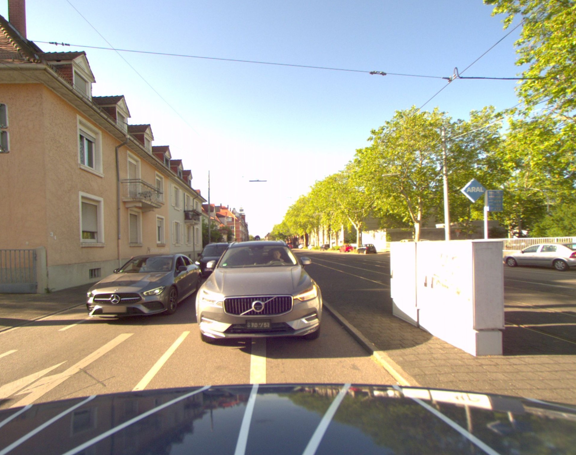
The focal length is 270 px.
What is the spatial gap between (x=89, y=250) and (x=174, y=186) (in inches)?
506

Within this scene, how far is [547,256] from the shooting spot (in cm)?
1607

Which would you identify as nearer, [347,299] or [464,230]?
[347,299]

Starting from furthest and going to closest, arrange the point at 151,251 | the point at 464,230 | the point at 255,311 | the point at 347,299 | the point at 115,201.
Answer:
the point at 464,230 > the point at 151,251 > the point at 115,201 > the point at 347,299 > the point at 255,311

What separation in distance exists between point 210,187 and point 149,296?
34.6m

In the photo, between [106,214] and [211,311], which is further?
[106,214]

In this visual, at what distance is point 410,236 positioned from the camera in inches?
1824

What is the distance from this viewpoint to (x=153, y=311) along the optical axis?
5.25 metres

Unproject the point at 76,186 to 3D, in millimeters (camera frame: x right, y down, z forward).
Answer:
(-8561, -1652, 10121)

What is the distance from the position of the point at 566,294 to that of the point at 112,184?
17.4 meters

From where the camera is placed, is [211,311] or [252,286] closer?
[211,311]

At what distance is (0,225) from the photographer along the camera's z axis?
8.11 metres

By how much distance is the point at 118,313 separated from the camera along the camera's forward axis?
490 cm

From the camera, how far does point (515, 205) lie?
46.7m

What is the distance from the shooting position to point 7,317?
230 inches

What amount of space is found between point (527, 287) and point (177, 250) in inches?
865

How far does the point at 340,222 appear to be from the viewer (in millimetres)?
51337

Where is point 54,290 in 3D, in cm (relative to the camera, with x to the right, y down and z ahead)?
(-824, 221, 845)

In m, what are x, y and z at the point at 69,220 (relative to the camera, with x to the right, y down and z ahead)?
(-8.47, -0.28, 9.57)

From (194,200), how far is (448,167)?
2653 cm

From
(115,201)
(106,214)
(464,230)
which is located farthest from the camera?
(464,230)

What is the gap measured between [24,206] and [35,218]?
53cm

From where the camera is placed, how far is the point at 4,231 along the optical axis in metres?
8.10
